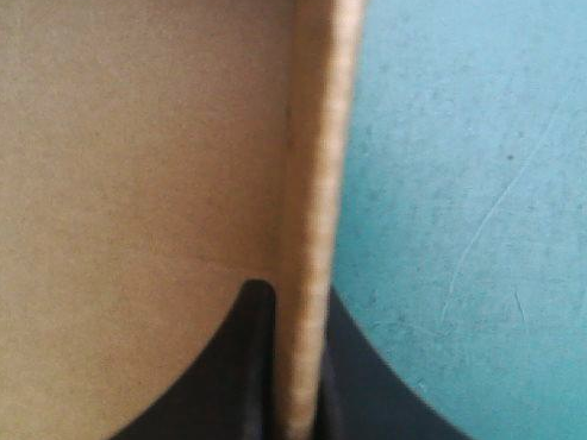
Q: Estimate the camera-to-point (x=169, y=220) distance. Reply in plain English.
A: Somewhere near 18.5 cm.
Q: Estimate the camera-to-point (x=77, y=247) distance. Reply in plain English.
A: Somewhere near 18.9 cm.
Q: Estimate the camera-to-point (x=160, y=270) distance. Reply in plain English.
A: Somewhere near 19.0 cm.
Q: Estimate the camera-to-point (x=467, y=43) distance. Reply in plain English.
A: Somewhere near 21.6 cm.
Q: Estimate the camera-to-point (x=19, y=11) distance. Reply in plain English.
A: Somewhere near 16.9 cm.
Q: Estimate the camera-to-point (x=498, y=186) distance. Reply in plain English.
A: Somewhere near 22.3 cm.
